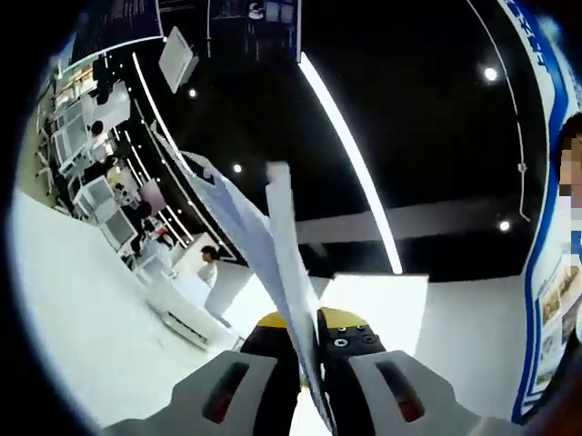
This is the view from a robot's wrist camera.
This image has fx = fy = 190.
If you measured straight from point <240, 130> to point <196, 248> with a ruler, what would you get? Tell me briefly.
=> approx 3.97 meters
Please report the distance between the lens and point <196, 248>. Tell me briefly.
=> I'd estimate 4.97 meters.
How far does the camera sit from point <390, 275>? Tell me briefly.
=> It's roughly 2.81 meters from the lens.
